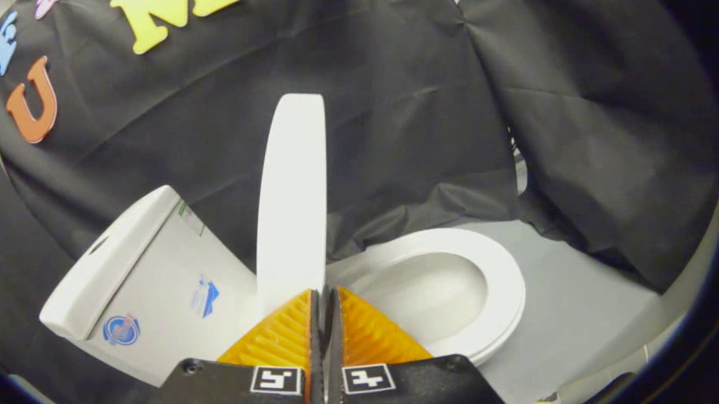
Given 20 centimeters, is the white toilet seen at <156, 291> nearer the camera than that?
no
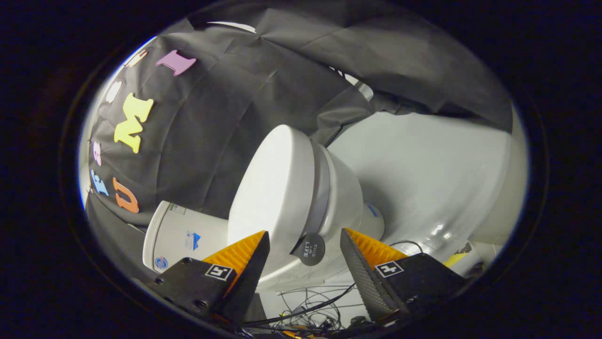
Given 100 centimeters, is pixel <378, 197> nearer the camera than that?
yes
